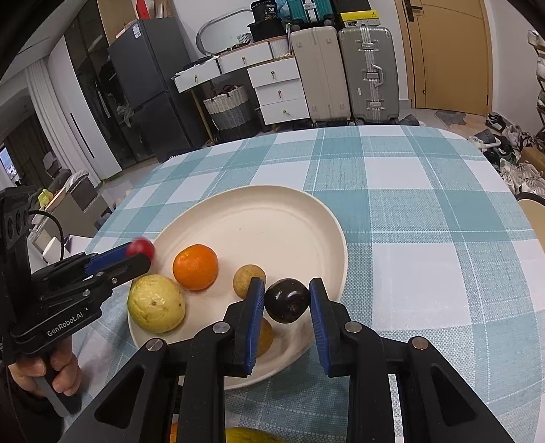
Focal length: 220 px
the spot at (419, 351) or the spot at (188, 82) farther away = The spot at (188, 82).
which farther the spot at (194, 346) or the spot at (274, 315) = The spot at (274, 315).
the spot at (332, 338) depth from viewpoint = 69 millimetres.
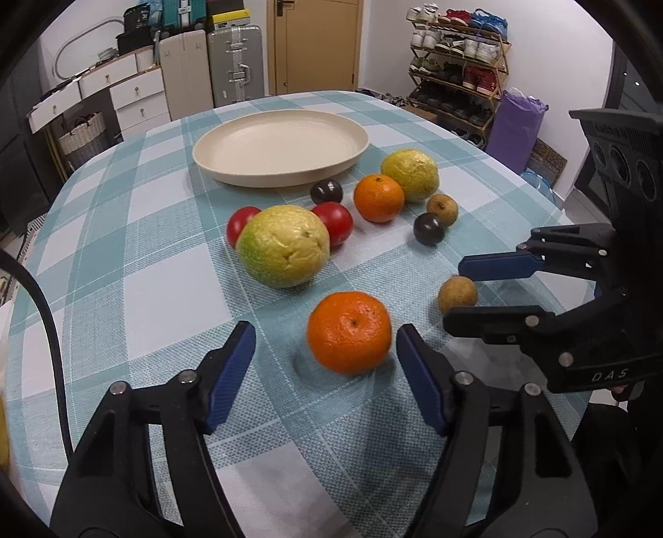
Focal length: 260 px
the spot at (249, 145) or the spot at (430, 110) farther away = The spot at (430, 110).
which farther the spot at (500, 121) or the spot at (322, 462) = The spot at (500, 121).
the spot at (309, 119) depth from viewpoint = 371 millimetres.
